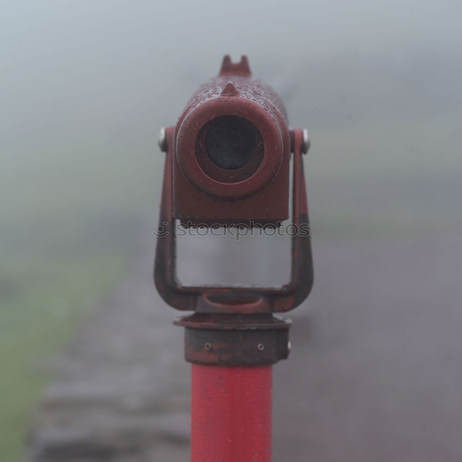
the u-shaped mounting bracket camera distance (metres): 1.45
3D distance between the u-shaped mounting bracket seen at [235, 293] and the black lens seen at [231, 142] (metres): 0.23
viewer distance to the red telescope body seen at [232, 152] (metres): 1.35
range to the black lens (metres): 1.35
